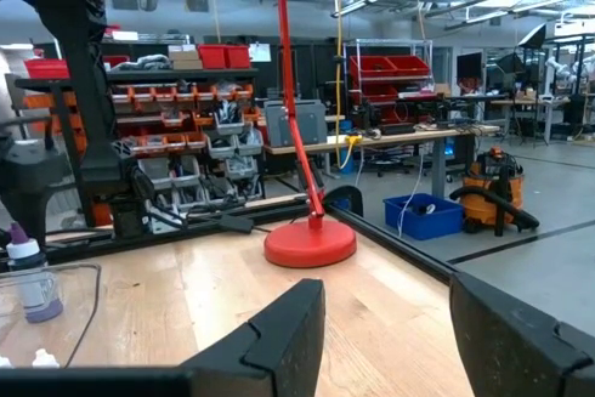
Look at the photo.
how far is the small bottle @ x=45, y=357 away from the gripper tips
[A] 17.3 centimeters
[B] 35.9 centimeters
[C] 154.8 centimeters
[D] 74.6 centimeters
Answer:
[B]
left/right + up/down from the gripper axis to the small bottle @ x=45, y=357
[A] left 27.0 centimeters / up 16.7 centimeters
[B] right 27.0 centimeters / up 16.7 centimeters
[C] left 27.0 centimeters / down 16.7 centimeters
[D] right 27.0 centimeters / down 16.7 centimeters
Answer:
[C]
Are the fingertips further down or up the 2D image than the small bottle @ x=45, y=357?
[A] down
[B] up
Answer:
[B]
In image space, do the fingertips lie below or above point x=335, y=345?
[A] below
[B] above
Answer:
[B]
